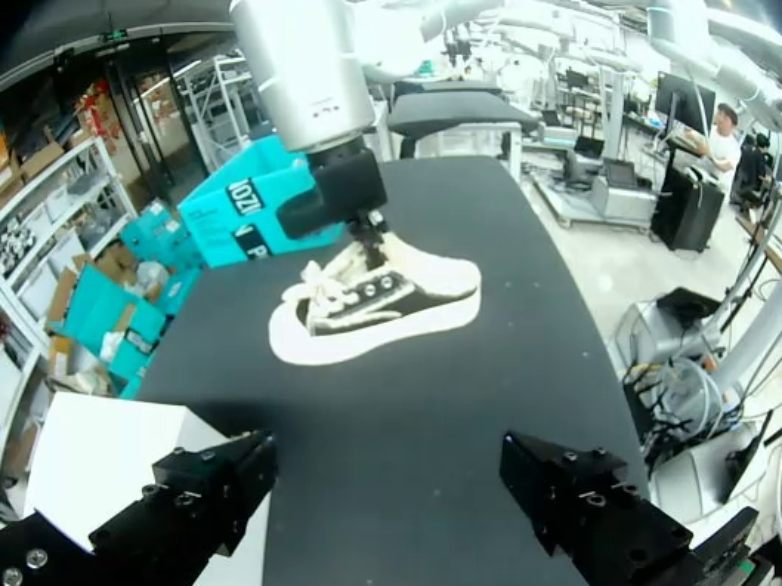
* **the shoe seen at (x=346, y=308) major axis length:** 10.2 in
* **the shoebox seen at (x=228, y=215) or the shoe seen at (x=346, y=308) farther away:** the shoebox
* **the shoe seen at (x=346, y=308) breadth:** 4.8 in
